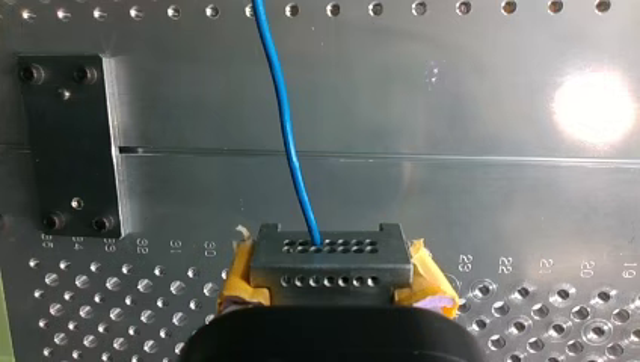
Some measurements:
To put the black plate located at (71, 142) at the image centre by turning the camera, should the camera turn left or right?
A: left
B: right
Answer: A
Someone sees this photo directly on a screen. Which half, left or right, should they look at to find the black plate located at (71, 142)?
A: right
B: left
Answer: B
